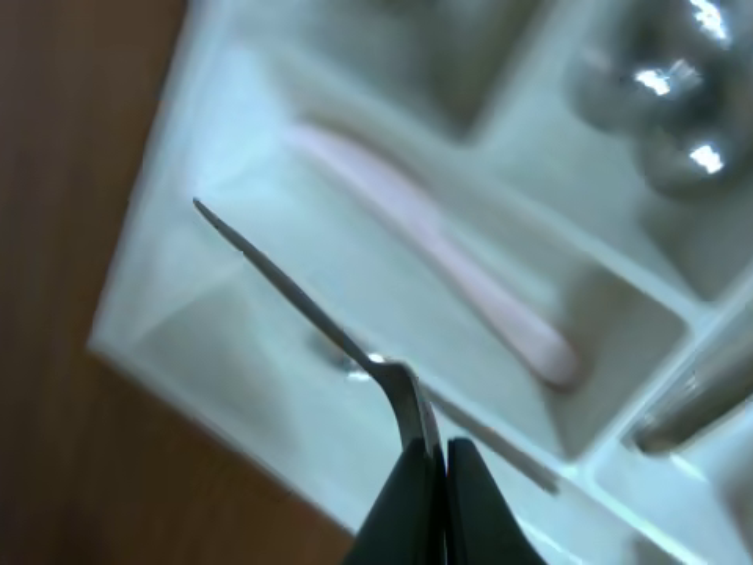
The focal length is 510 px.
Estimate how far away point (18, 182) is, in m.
0.303
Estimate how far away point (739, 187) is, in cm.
19.6
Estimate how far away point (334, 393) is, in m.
0.278
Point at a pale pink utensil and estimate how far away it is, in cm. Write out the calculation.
Pixel: (444, 258)
Opposite edges: (311, 124), (578, 377)
Span in pixels = sqrt((578 - 311)^2 + (377 - 124)^2) = 368 px
Actual span ≈ 17.3 cm
Depth = focal length * actual span / span in pixels = 510 * 17.3 / 368 = 24.0 cm
